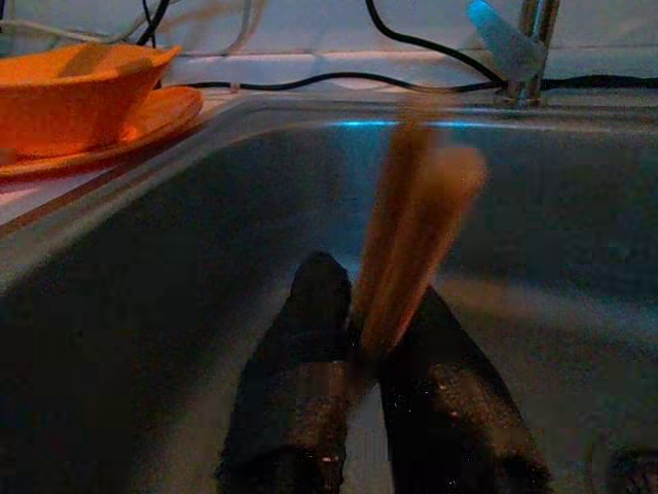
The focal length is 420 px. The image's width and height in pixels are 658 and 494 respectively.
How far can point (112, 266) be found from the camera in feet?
0.721

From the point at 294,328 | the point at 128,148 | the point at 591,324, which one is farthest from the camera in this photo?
the point at 591,324

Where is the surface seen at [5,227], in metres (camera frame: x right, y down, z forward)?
(-0.159, -0.007, 0.202)

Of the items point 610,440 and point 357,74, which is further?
point 357,74

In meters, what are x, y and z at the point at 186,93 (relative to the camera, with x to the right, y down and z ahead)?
(-0.125, -0.132, 0.362)

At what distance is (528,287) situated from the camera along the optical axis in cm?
34.4

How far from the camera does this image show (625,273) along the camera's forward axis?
1.024 feet

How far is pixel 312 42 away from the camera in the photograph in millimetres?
407

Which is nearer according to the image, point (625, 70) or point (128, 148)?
point (128, 148)

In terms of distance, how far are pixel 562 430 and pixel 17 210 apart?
36.8 centimetres

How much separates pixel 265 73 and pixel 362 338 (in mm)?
411

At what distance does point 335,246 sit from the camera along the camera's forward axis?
375mm

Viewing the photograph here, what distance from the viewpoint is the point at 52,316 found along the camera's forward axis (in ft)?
0.608

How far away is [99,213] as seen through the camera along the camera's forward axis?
0.220 meters

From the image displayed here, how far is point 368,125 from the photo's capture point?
1.089 feet

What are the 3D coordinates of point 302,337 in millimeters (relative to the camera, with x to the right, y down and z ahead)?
(-4, 15, 65)

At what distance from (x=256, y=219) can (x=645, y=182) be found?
282mm

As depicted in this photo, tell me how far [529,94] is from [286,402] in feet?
1.084

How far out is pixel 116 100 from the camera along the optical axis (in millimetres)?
265

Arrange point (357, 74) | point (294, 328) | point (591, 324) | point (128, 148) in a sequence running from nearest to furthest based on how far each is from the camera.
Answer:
point (294, 328)
point (128, 148)
point (591, 324)
point (357, 74)

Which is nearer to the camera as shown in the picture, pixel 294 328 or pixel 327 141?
pixel 294 328

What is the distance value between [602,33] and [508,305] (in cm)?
23.3

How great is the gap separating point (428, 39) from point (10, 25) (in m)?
0.489
